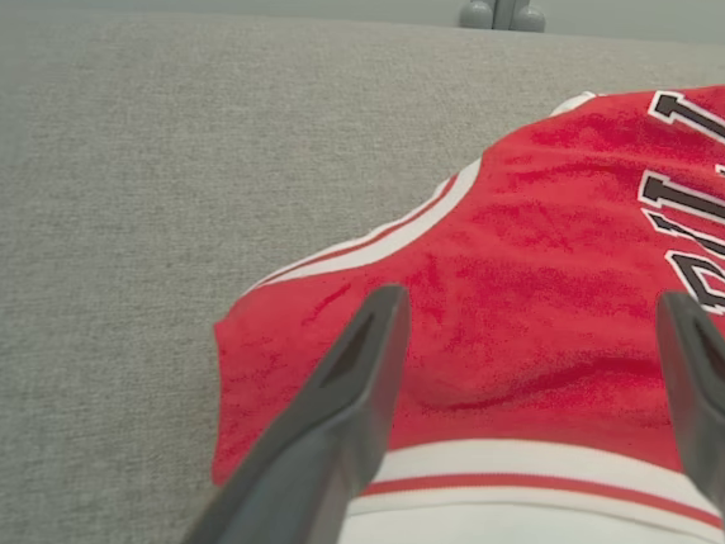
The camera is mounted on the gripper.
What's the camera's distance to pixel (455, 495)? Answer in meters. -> ~0.165 m
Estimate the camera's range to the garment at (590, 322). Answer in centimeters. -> ~18.0 cm
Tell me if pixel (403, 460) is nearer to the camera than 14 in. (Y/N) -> Y
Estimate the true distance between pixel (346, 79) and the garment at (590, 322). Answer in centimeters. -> ~20.8 cm
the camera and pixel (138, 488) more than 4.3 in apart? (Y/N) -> Y
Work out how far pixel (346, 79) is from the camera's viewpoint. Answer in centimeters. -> ~33.4 cm
